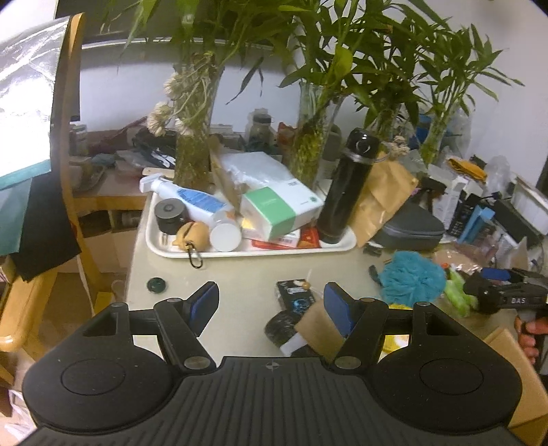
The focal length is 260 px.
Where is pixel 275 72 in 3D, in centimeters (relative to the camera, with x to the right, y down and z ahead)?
(1.7, -63.7, 89.7)

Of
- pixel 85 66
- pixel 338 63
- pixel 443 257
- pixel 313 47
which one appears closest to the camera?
pixel 338 63

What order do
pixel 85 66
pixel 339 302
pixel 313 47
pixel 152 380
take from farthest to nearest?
1. pixel 85 66
2. pixel 313 47
3. pixel 339 302
4. pixel 152 380

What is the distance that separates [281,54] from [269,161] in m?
0.254

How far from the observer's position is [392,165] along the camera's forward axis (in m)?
0.513

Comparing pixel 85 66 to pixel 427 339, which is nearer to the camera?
pixel 427 339

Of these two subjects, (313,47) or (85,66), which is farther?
(85,66)

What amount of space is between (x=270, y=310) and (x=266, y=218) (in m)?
0.150

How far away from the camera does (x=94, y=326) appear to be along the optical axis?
70 millimetres

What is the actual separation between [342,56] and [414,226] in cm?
39.3

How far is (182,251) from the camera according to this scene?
41.5cm

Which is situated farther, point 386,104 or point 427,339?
point 386,104

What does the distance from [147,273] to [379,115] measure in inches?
25.82

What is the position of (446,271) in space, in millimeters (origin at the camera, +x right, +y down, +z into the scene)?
(418, 104, 493)

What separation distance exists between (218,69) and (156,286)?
1.322 ft

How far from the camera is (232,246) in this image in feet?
1.401

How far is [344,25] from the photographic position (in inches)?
14.12

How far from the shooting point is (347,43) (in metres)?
0.385

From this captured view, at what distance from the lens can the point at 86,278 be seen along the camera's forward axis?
0.582m

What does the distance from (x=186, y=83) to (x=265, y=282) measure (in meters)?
0.323

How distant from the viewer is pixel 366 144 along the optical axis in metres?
0.408

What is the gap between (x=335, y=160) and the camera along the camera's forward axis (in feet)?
2.989

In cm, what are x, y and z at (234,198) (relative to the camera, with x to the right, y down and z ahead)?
(-7.5, -5.9, 50.0)
